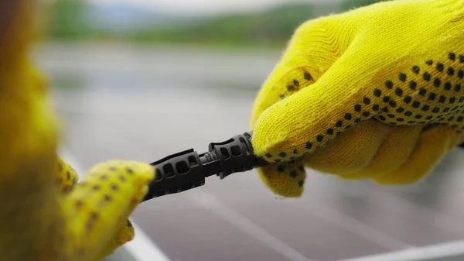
grip width for the black cable connector @ <203, 166>: 2.0 centimetres
